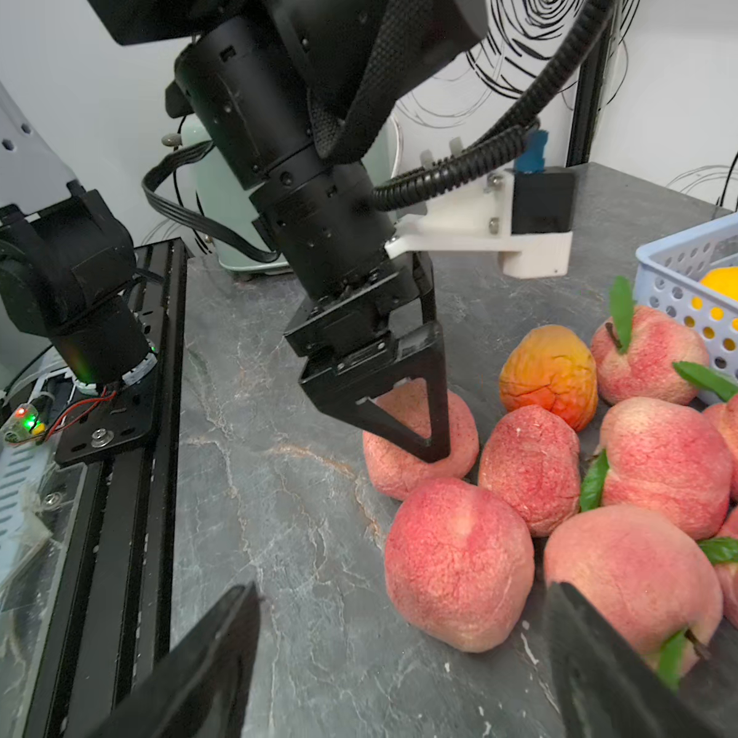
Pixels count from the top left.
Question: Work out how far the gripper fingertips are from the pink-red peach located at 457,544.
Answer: roughly 92 mm

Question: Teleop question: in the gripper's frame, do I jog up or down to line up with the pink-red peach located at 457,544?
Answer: down

